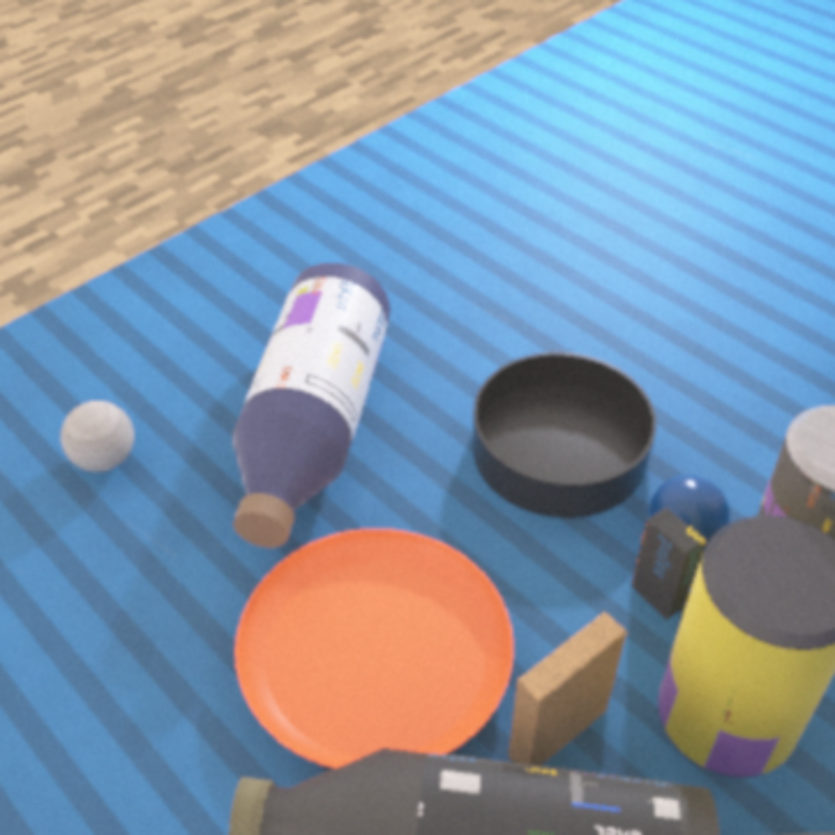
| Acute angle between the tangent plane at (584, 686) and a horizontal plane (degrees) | 90 deg |
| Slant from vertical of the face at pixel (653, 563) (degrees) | 0 deg |
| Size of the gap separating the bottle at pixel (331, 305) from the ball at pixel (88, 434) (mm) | 66 mm |
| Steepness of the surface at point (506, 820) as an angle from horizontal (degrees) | 3 deg |
